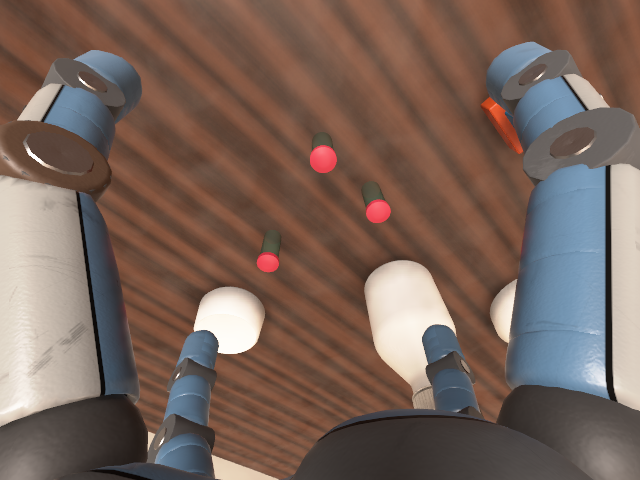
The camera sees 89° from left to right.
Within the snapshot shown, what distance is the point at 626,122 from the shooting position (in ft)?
0.218

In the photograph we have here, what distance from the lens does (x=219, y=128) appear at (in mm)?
338

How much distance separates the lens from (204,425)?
15.8cm

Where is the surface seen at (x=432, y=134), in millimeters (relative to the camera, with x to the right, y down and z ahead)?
(120, -112, 345)

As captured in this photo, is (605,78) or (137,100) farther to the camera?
(605,78)

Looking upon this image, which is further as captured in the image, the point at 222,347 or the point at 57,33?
the point at 222,347

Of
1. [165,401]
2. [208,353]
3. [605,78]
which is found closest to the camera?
[208,353]

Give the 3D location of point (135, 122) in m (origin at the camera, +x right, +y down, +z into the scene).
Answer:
(-0.190, -0.121, 0.333)

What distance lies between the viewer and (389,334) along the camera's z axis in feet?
1.176

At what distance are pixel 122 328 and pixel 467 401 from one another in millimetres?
159

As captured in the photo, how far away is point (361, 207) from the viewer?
0.393m

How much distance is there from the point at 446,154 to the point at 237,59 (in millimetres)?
236

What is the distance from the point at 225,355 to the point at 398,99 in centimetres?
46.5

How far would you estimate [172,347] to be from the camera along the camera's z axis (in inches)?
20.88

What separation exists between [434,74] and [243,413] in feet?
2.163

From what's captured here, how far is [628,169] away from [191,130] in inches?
13.85

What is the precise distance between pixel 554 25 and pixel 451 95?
9.9cm

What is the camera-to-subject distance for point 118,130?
0.338 m

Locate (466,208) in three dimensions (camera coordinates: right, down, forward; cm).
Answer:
(17.9, -3.8, 39.6)

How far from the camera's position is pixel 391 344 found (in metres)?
0.356

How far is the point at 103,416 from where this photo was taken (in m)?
0.049

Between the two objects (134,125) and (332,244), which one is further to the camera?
(332,244)

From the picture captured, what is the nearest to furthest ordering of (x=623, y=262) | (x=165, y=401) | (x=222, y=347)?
1. (x=623, y=262)
2. (x=222, y=347)
3. (x=165, y=401)
